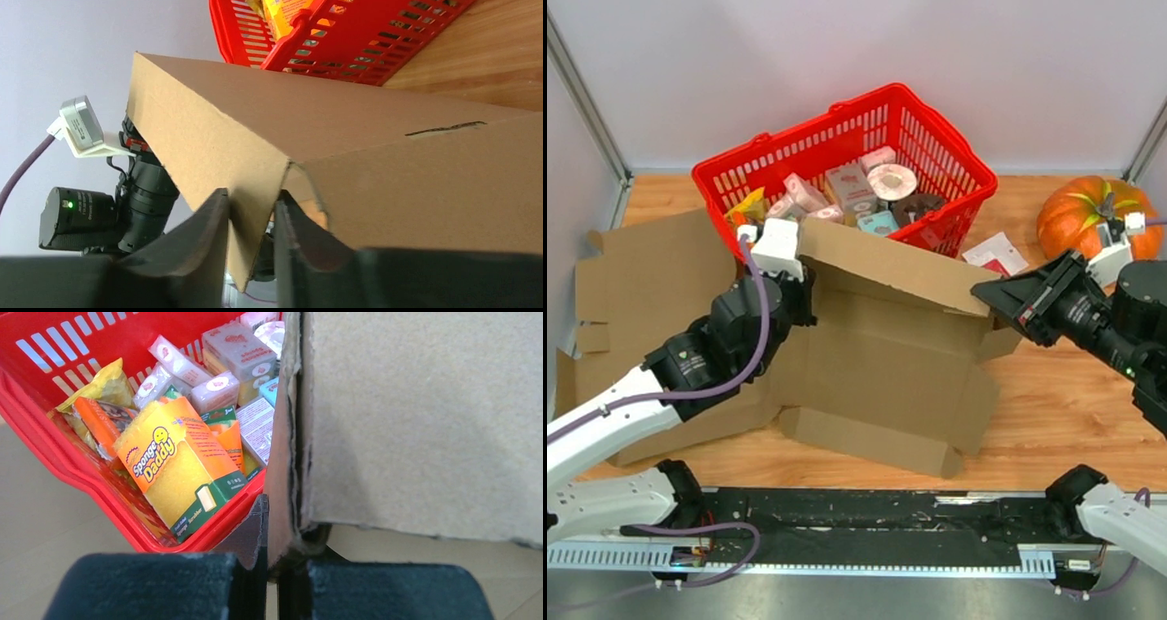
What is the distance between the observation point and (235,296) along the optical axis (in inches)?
35.43

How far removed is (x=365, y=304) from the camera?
3.8cm

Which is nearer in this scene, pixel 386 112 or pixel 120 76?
pixel 386 112

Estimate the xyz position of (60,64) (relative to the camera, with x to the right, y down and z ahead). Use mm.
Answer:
(-457, -192, 697)

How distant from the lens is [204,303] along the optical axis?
0.08 m

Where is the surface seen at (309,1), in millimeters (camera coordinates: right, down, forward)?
(50, -203, 455)

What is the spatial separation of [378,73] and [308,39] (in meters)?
0.17

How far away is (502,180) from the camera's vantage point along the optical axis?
0.653ft

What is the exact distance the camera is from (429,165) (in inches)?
6.31

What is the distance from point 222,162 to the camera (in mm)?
155

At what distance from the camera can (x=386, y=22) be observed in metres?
0.40

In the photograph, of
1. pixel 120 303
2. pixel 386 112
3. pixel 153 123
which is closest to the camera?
pixel 120 303

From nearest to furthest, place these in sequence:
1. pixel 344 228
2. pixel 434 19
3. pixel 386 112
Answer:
1. pixel 344 228
2. pixel 386 112
3. pixel 434 19

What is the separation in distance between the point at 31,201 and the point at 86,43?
361 mm

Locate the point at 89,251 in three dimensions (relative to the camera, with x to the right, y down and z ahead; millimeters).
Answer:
(-191, 102, 340)

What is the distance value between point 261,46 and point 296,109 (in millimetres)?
383

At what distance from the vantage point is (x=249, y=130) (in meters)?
0.14

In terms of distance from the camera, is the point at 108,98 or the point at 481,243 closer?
the point at 481,243

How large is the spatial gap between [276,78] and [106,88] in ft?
2.00

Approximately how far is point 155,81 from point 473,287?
250 mm

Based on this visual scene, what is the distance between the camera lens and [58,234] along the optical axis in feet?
0.97

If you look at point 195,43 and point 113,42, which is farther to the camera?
point 195,43

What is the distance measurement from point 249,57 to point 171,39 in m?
0.41
